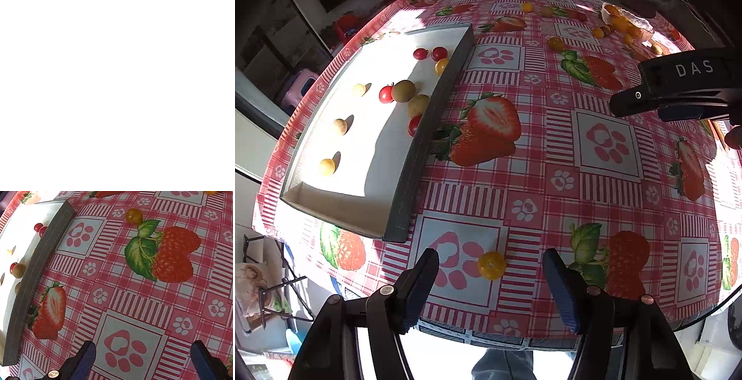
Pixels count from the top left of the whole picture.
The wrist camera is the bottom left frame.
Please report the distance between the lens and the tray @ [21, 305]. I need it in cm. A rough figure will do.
20 cm

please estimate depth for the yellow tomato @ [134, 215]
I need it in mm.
180 mm

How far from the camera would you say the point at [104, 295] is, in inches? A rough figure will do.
7 in

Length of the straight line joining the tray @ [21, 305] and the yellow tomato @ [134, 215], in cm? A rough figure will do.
20 cm

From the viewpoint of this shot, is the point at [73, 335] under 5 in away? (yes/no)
no

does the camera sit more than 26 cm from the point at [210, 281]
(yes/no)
no

